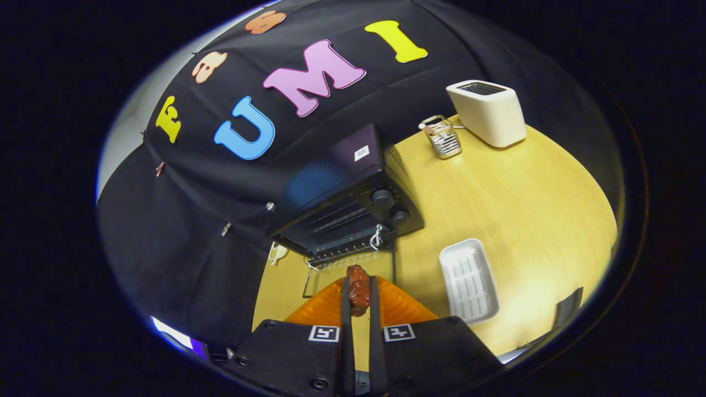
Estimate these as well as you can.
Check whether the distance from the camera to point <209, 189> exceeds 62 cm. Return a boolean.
true
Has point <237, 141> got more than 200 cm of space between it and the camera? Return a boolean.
false
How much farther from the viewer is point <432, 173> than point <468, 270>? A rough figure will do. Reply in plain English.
Relative to the camera, point <432, 173> is deeper than point <468, 270> by 22 cm.
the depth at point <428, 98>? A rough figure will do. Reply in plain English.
The camera depth at point <428, 98> is 60 cm.
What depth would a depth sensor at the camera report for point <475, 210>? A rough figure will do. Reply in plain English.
The depth of point <475, 210> is 31 cm.
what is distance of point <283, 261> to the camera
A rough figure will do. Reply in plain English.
The depth of point <283, 261> is 66 cm.
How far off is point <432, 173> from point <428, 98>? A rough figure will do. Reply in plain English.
From point <428, 98> to point <432, 173> it is 46 cm.
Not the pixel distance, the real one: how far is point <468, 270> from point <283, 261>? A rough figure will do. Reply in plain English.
The distance of point <468, 270> from point <283, 261> is about 66 cm.
